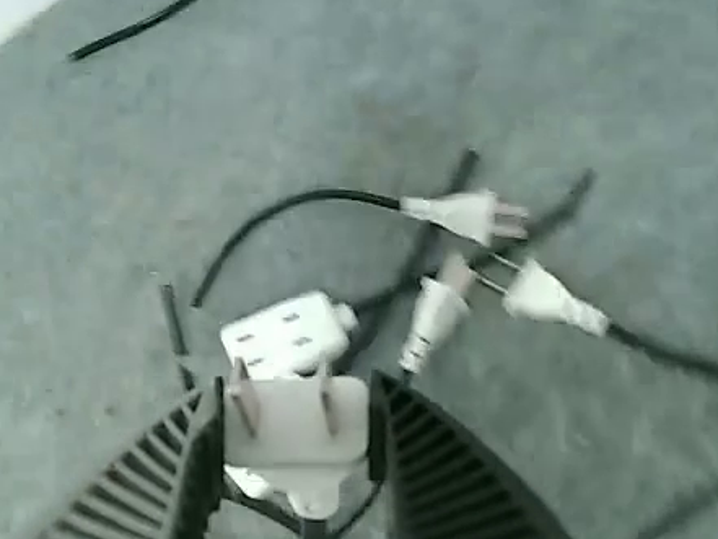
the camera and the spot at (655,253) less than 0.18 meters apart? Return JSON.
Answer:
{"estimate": false}
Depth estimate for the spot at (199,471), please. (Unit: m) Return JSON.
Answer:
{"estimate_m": 0.102}
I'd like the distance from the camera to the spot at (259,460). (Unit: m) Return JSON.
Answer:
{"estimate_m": 0.122}
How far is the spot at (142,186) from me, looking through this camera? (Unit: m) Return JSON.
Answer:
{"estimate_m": 0.372}
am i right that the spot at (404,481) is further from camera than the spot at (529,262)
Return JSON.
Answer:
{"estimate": false}
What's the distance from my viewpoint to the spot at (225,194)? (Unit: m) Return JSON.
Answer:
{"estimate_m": 0.365}
